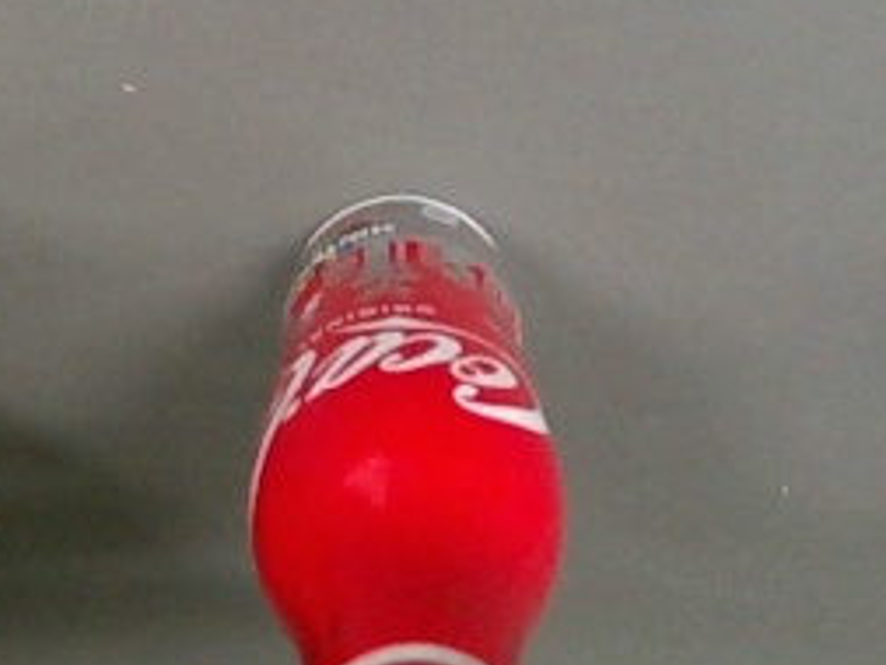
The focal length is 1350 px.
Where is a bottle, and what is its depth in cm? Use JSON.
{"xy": [407, 470], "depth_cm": 19.9}
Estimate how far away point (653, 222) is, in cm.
32.0
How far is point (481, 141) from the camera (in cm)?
31.3
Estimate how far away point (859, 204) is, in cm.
32.0
